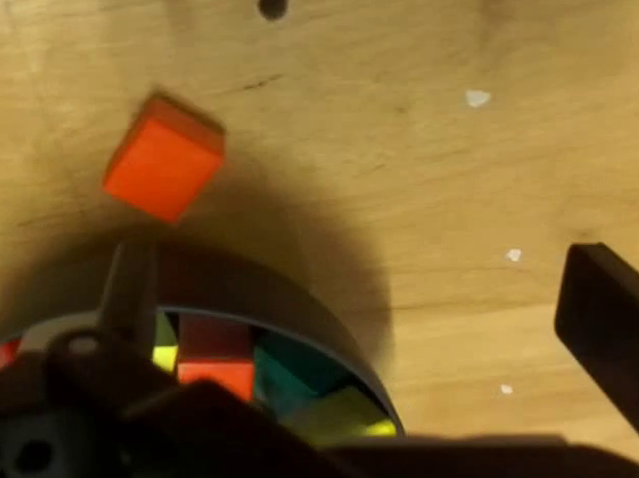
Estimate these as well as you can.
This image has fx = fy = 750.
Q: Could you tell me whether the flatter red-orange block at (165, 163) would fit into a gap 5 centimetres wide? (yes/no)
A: Yes.
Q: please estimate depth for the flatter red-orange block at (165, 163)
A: 24.4 centimetres.
